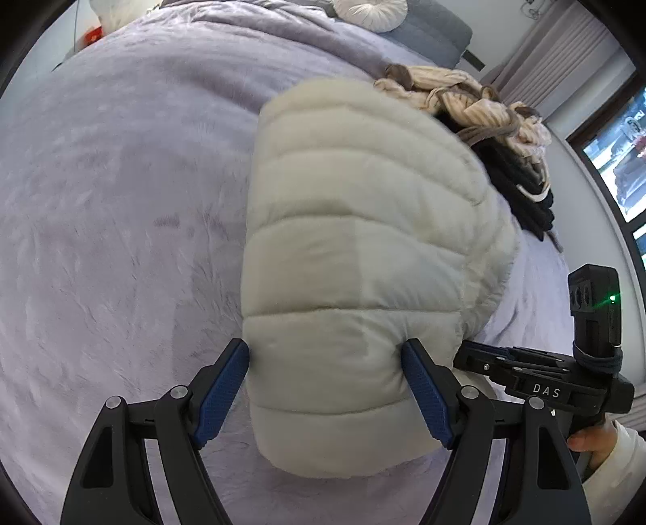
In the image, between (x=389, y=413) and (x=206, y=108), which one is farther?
(x=206, y=108)

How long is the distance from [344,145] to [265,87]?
1.008 feet

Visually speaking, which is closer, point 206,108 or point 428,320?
point 428,320

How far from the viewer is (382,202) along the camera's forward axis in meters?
0.118

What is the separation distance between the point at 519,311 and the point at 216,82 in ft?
1.999

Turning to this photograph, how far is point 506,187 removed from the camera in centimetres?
42.5

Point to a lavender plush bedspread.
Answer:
[120, 201]

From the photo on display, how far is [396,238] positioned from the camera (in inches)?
4.70

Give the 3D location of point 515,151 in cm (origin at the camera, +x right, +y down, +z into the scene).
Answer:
(45.9, -30.2, 41.8)

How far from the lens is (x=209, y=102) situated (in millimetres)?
260

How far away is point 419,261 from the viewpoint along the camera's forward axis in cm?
12.4

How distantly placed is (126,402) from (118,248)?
12.2cm

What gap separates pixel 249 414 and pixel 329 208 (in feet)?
0.472

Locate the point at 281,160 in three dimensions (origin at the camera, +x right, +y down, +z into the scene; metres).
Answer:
(-0.024, -0.063, 0.126)

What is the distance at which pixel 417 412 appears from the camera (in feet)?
0.362

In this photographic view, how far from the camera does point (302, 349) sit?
4.08 inches

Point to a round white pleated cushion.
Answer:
(370, 12)

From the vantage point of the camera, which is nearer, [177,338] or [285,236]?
[285,236]

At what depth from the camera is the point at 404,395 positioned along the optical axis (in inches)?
4.28
